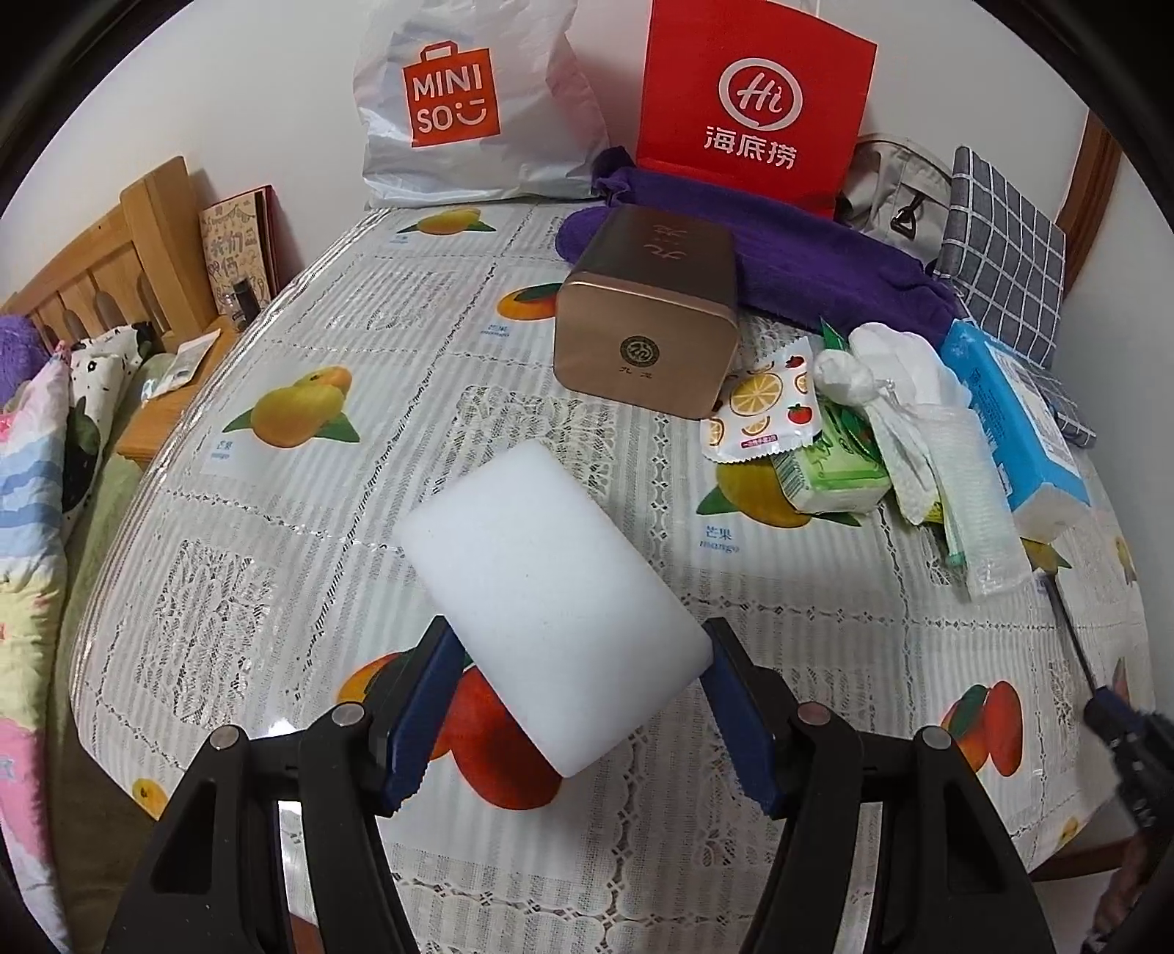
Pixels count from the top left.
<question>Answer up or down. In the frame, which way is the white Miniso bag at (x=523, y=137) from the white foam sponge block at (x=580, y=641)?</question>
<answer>up</answer>
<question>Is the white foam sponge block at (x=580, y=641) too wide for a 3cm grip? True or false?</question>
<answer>true</answer>
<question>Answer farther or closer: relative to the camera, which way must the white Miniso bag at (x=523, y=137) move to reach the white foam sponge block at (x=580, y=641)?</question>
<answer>closer</answer>
